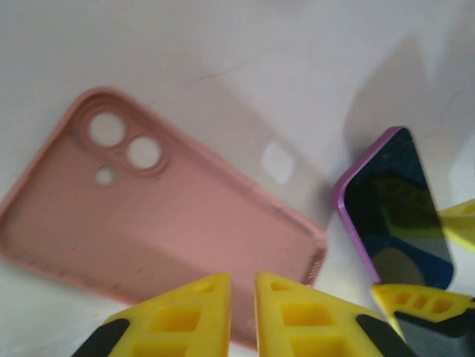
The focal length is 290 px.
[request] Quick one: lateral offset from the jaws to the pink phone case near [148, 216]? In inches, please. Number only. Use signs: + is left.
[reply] 1.6
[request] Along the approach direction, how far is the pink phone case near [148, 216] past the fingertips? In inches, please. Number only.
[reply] 1.5
